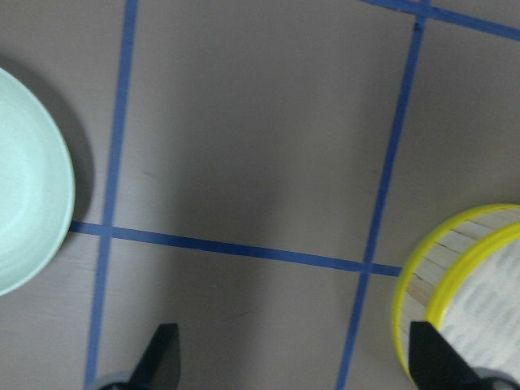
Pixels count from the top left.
Fingertips to the pale green plate at pixel (x=36, y=175), what's the distance, in cm? Format: JSON Answer: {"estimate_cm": 26.3}
